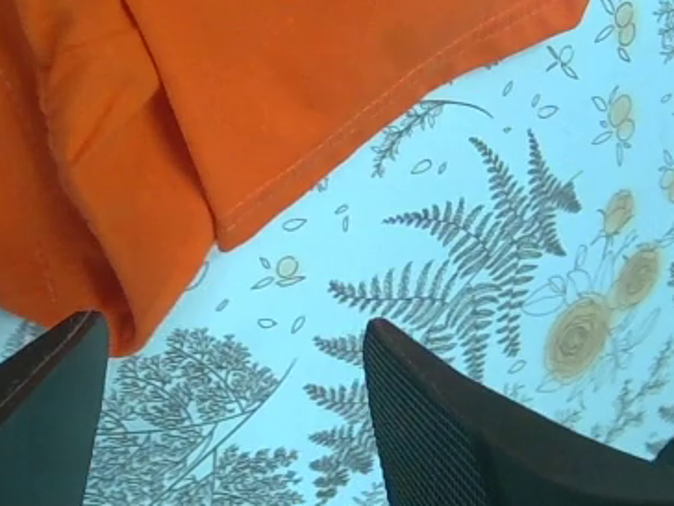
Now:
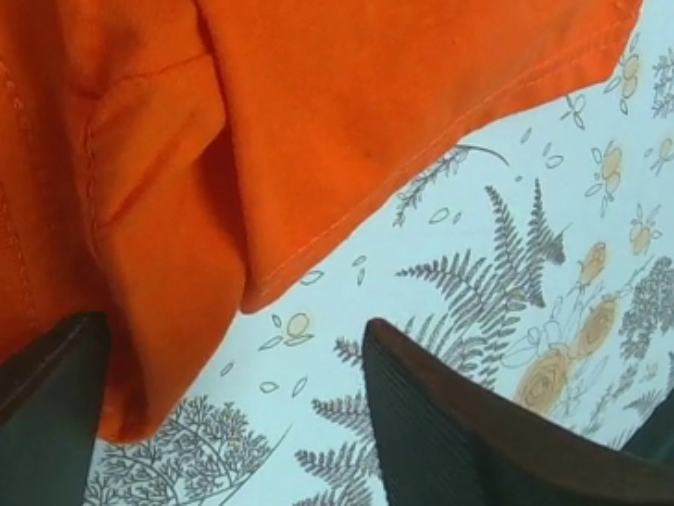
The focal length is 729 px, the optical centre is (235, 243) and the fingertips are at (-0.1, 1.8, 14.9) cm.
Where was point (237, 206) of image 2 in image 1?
[187, 152]
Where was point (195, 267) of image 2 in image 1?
[161, 205]
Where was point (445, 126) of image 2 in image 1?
[393, 80]
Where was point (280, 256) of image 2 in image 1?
[237, 196]
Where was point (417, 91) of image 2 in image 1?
[350, 48]
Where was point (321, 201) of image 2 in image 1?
[271, 147]
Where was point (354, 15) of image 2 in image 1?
out of view
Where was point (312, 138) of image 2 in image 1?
[249, 93]
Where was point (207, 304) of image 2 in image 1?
[178, 238]
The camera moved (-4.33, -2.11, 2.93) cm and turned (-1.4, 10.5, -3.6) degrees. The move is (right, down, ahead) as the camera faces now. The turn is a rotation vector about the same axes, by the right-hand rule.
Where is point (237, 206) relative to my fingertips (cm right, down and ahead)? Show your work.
In image 1: (187, 152)
Lens distortion: small
With the camera's turn undone = (187, 152) rotated by (1.4, -10.5, 3.6) degrees = (56, 124)
Shift in x = 56 - 237 = -181 px
Pixels from centre = 56 - 235 = -179 px
Depth = (focal length * move right - pixels from centre * move ahead) / shift = (729 * (-4.33) - (-179) * 2.93) / (-181) = (-3156.57 - (-524.47)) / (-181) = -2632.1 / (-181) = 14.5 cm
Right of the camera = (x - centre x) * depth / focal length = (237 - 235) * 14.5 / 729 = 0.0 cm
Down from the camera = (y - centre y) * depth / focal length = (206 - 243) * 14.5 / 729 = -0.7 cm
From the fingertips = (right, down, depth) - fingertips = (0.0, -0.7, 14.5) - (-0.1, 1.8, 14.9) = (0.1, -2.5, -0.4) cm
Is that point where the fingertips would close? no
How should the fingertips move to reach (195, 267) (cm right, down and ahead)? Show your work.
In image 1: (161, 205)
Lens distortion: small
With the camera's turn undone = (161, 205) rotated by (1.4, -10.5, 3.6) degrees = (25, 176)
Shift in x = 25 - 195 = -170 px
Pixels from centre = 25 - 235 = -210 px
Depth = (focal length * move right - pixels from centre * move ahead) / shift = (729 * (-4.33) - (-210) * 2.93) / (-170) = (-3156.57 - (-615.3)) / (-170) = -2541.27 / (-170) = 14.9 cm
Right of the camera = (x - centre x) * depth / focal length = (195 - 235) * 14.9 / 729 = -0.8 cm
Down from the camera = (y - centre y) * depth / focal length = (267 - 243) * 14.9 / 729 = 0.5 cm
From the fingertips = (right, down, depth) - fingertips = (-0.8, 0.5, 14.9) - (-0.1, 1.8, 14.9) = (-0.7, -1.3, 0.0) cm
Is that point where the fingertips would close? maybe
